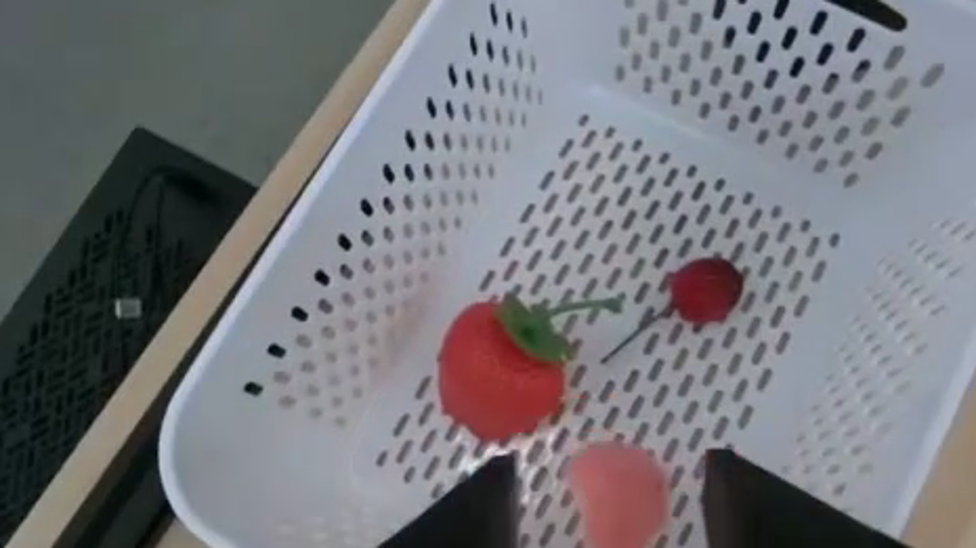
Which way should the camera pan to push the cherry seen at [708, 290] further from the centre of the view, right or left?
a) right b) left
b)
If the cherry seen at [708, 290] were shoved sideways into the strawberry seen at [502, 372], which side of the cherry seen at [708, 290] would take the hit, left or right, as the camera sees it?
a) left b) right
a)
